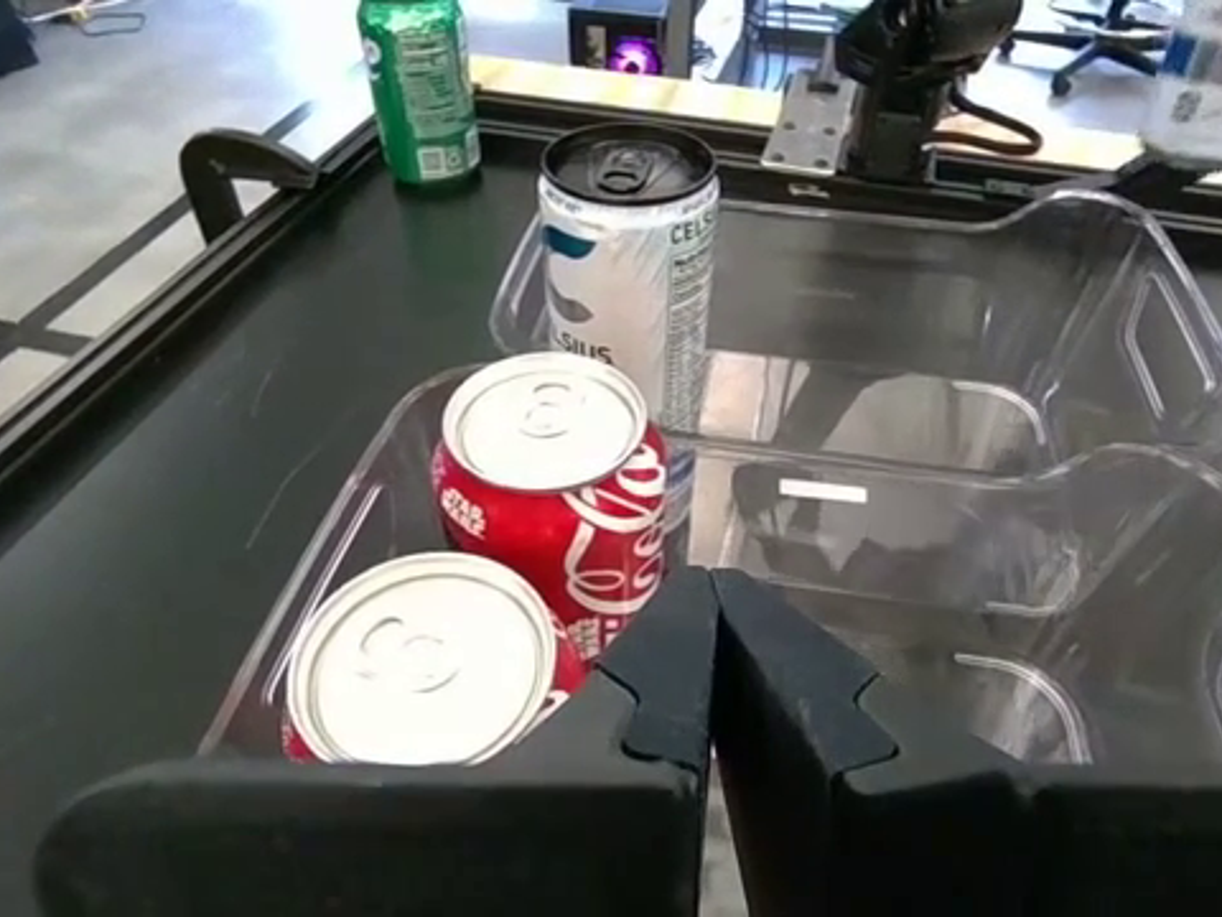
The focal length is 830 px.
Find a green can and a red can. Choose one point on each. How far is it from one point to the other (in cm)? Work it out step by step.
Green can: at (403, 49), depth ≈ 50.3 cm
Red can: at (436, 666), depth ≈ 16.5 cm
Gap across the image ≈ 31.3 cm
Depth gap = 50.3 - 16.5 = 33.8 cm
Straight-line distance = √(gap across the image² + depth gap²) = √(31.3² + 33.8²) = 46.1 cm
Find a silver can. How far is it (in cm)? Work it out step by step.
Location: (630, 189)
Opposite edges: (547, 272), (712, 284)
Size in pixels = √((712 - 547)² + (284 - 272)²) = 165 px
Actual size ≈ 5.3 cm
Distance from the camera = focal length · actual size / size in pixels = 830 · 5.3 / 165 = 26.7 cm
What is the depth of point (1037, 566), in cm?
31.6
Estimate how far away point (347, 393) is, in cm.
42.0
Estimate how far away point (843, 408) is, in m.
0.424
